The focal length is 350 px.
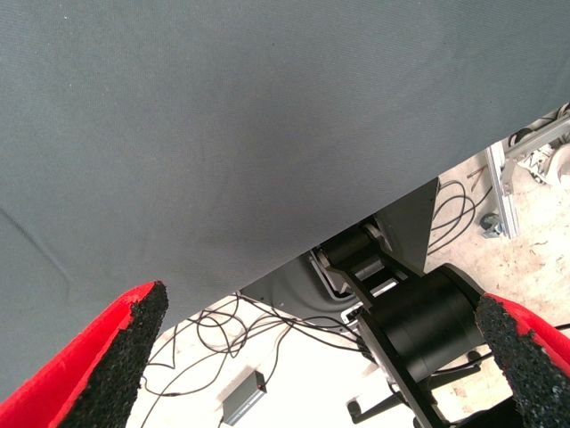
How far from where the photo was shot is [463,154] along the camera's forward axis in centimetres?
24.2

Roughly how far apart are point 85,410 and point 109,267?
6.70 inches

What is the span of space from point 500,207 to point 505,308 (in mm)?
1282

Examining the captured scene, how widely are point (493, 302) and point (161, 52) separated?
18.4cm

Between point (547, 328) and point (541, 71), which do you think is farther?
point (541, 71)

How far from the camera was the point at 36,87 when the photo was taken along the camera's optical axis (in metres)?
0.172

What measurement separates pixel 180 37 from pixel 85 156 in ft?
0.271

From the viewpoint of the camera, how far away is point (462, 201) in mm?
1196

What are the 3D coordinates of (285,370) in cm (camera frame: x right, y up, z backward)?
(-2.2, -60.7, -136.9)

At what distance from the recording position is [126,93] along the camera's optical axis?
0.182 m

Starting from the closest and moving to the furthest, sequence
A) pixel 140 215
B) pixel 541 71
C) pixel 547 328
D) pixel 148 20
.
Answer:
pixel 547 328 < pixel 148 20 < pixel 140 215 < pixel 541 71

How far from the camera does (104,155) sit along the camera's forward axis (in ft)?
0.625

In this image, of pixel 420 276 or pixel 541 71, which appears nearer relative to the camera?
pixel 541 71

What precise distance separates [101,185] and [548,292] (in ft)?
5.768

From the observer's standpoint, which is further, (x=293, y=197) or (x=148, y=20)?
(x=293, y=197)

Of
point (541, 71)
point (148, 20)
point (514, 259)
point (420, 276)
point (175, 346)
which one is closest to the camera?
point (148, 20)

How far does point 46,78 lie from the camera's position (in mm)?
171

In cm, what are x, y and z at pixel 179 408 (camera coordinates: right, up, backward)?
(-43.1, -73.9, -132.6)

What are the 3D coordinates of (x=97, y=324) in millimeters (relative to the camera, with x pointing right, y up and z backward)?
(-41, -22, -72)

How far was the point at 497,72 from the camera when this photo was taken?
225 millimetres

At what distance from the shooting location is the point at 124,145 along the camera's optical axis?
0.627 feet

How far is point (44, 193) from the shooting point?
0.191 metres

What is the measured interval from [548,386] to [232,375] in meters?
1.408
